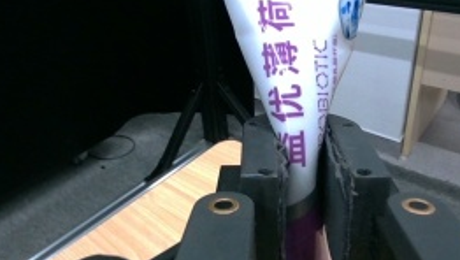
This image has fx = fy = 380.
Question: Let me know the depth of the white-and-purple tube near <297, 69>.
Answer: Approximately 0.08 m.

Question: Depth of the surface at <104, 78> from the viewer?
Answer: Looks like 1.55 m.

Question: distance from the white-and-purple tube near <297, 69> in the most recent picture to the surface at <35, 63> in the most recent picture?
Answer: Looks like 1.43 m.

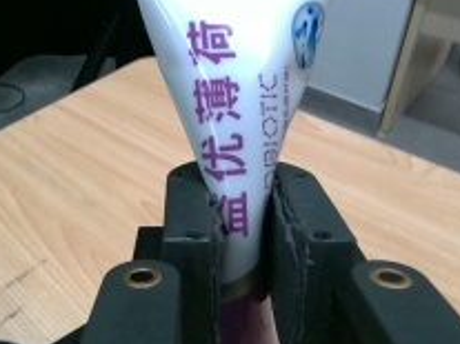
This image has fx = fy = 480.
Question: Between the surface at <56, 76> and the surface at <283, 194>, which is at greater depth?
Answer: The surface at <56, 76> is the more distant one.

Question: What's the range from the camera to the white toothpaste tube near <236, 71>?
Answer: The camera is 0.08 m from the white toothpaste tube near <236, 71>.

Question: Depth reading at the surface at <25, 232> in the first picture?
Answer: It's about 1.34 m away.

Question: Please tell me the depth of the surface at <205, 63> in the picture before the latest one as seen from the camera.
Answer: About 1.43 m from the camera.

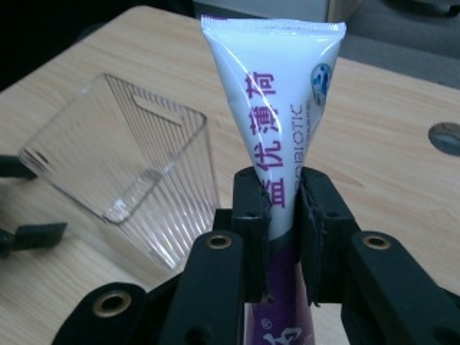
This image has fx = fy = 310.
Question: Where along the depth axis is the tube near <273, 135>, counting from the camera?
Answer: About 0.09 m.

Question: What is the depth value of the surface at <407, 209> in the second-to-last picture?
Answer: 0.36 m from the camera.

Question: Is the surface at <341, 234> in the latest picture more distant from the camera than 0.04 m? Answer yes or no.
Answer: Yes

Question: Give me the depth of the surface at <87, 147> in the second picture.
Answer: Approximately 0.39 m.

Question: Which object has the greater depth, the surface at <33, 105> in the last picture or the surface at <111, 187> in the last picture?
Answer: Farther: the surface at <33, 105> in the last picture

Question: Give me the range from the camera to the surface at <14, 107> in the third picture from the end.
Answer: Close to 1.33 m.

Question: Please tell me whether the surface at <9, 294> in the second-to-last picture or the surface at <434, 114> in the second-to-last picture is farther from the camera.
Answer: The surface at <434, 114> in the second-to-last picture is further.

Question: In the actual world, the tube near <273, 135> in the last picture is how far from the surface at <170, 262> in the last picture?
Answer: 0.20 m or so.

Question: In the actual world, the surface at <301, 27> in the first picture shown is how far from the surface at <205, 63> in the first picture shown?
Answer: 1.37 m

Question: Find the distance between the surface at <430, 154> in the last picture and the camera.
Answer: Looks like 0.31 m.

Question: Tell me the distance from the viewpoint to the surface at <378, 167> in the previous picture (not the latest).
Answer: 0.39 m or so.

